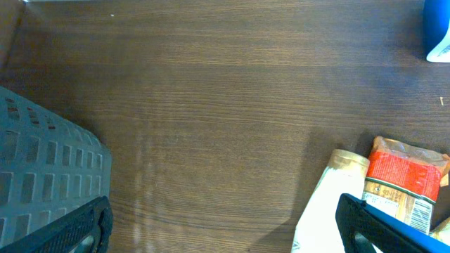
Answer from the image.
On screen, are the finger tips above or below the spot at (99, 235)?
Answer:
above
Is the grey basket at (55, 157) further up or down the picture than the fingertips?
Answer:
up
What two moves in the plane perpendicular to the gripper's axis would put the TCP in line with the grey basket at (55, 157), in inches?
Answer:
left 7.4 in; down 2.6 in
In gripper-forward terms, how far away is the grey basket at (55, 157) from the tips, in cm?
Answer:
13.7 cm
